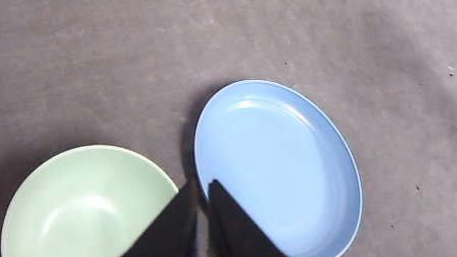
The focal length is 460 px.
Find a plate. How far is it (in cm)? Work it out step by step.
Position in the image: (267, 142)
Endpoints: (205, 107), (358, 224)
Size in the image = √((358 - 205)² + (224 - 107)²) = 193 px
Real size ≈ 20.0 cm
Depth = focal length × real size / size in the image = 460 × 20.0 / 193 = 47.7 cm
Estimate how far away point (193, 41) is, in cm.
54.1
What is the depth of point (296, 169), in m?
0.500
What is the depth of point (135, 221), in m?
0.391
